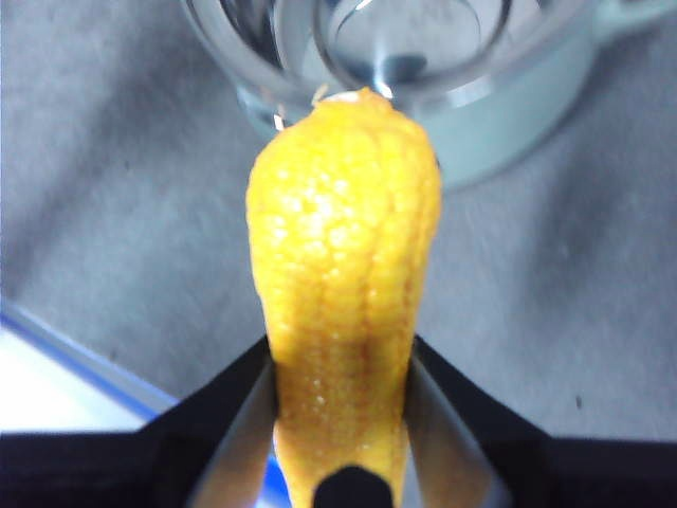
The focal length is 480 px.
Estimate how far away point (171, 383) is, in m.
0.381
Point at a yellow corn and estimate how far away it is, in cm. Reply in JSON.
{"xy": [344, 191], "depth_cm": 9.0}
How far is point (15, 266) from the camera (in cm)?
43.9
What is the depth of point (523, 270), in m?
0.326
